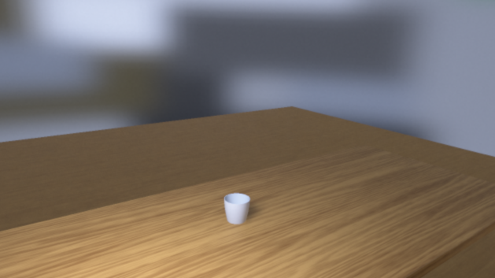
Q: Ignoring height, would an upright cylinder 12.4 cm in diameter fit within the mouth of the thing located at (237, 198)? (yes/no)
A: no
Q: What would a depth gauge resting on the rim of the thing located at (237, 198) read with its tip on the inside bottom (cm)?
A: 5.0
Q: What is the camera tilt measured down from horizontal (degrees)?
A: 16
